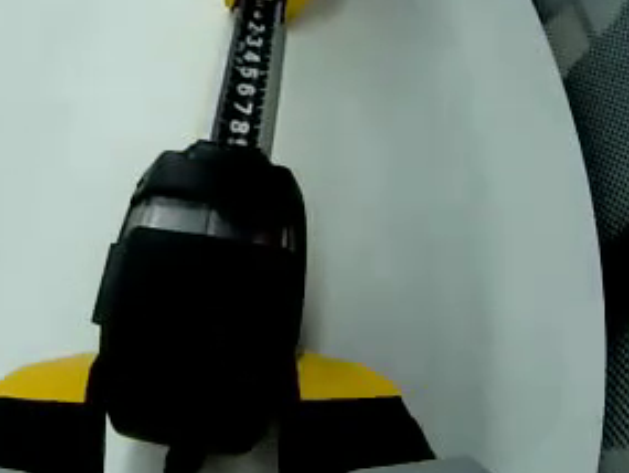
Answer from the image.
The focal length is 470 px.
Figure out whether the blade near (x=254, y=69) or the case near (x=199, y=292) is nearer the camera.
The case
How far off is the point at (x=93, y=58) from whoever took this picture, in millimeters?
201 millimeters
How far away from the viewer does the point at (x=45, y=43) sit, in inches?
7.7 inches
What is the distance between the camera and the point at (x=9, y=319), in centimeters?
15.3 centimeters
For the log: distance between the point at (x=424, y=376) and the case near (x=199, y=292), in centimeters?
13.0 centimeters
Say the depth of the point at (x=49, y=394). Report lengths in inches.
3.4 inches
